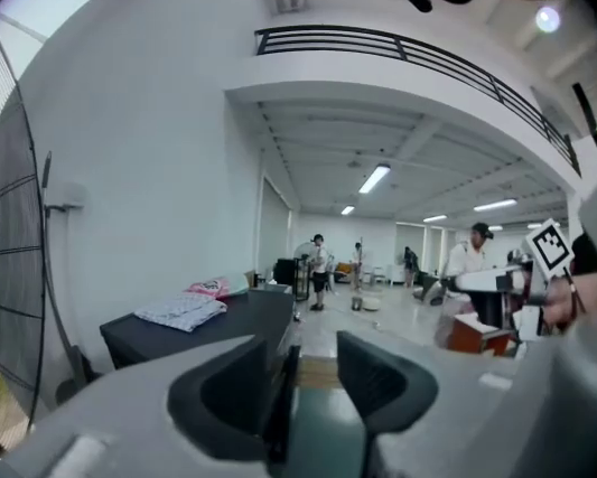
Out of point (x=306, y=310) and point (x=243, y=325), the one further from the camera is point (x=306, y=310).
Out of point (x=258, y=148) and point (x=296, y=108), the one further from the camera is point (x=258, y=148).
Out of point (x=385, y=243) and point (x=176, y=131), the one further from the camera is point (x=385, y=243).
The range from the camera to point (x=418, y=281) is 4.7 metres.
